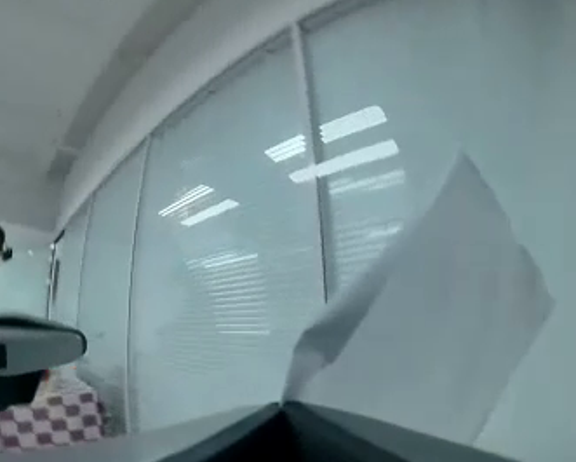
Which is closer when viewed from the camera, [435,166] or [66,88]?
[435,166]

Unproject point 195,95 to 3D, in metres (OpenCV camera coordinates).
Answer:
(-0.462, -0.700, 1.256)

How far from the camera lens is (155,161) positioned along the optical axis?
52.84 inches

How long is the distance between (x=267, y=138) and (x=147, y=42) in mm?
1890

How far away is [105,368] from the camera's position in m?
1.193

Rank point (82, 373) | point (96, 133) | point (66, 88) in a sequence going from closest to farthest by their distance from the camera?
point (82, 373) → point (66, 88) → point (96, 133)

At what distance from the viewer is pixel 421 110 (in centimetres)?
62.2

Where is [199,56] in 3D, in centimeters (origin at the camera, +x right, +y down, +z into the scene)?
(-49.8, -101.0, 136.3)

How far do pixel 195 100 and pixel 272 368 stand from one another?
4.240ft

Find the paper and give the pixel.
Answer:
(441,300)

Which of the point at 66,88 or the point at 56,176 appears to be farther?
the point at 56,176

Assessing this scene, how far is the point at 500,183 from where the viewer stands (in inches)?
18.94

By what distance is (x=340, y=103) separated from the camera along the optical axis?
0.773 meters

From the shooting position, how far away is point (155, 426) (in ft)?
2.783

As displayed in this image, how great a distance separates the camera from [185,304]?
917mm

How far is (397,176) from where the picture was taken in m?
0.618

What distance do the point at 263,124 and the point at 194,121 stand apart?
0.493 m

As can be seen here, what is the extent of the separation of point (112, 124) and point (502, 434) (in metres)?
2.920
